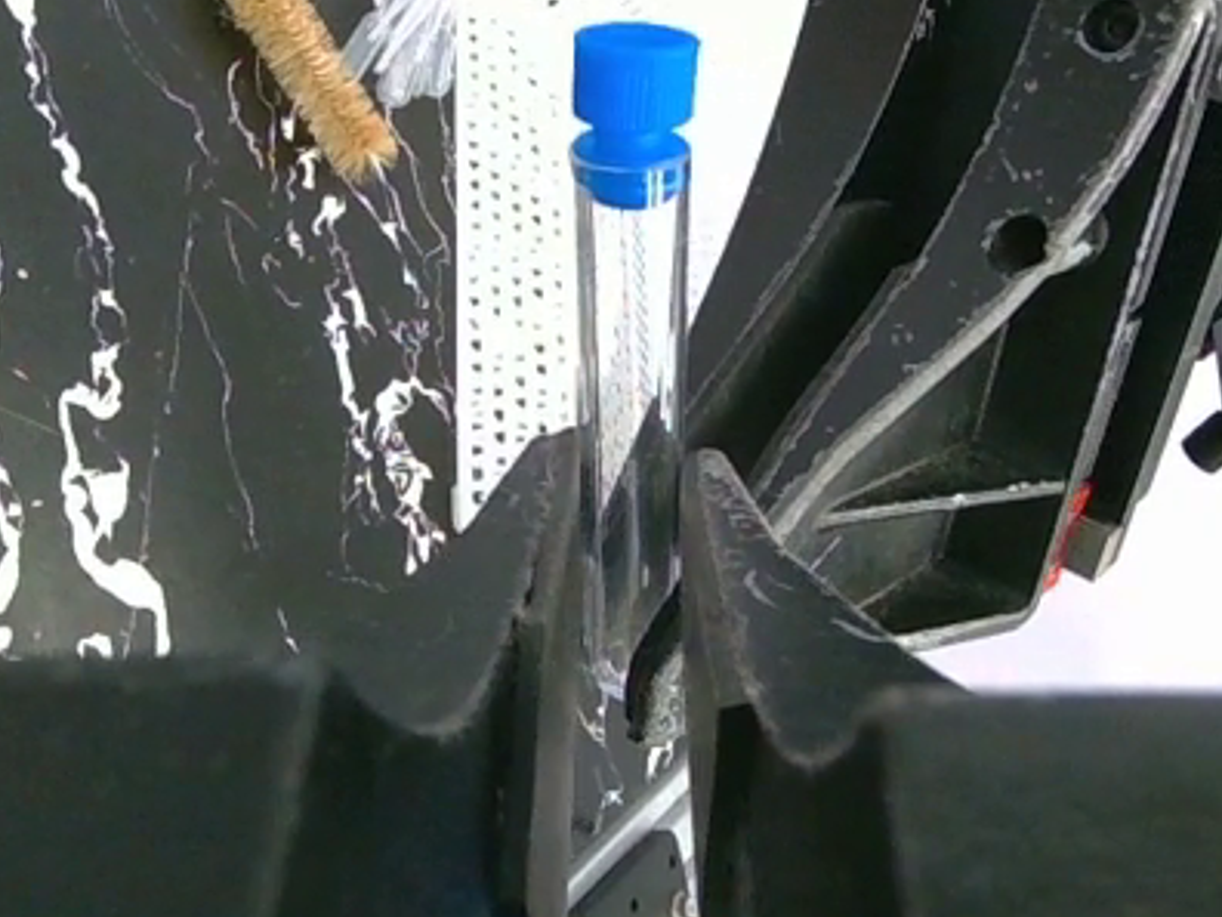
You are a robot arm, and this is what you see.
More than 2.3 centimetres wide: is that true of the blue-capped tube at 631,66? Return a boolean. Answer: false
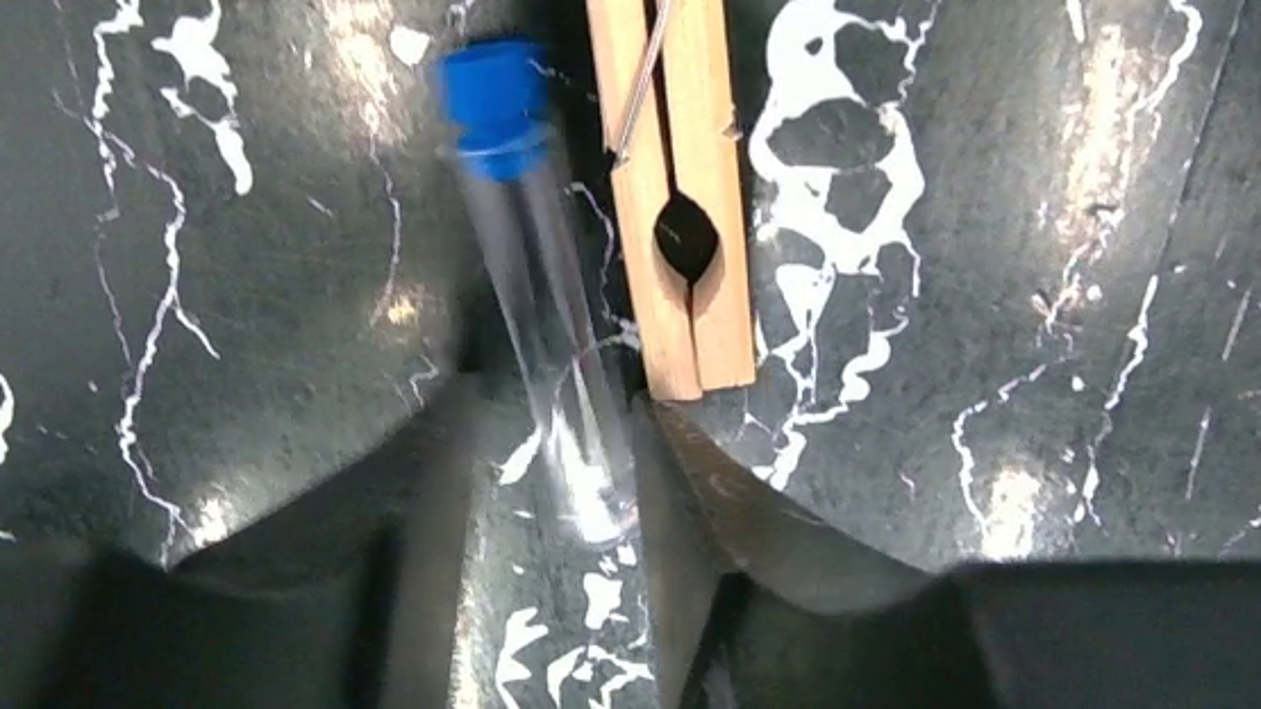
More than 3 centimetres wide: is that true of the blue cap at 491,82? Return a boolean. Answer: false
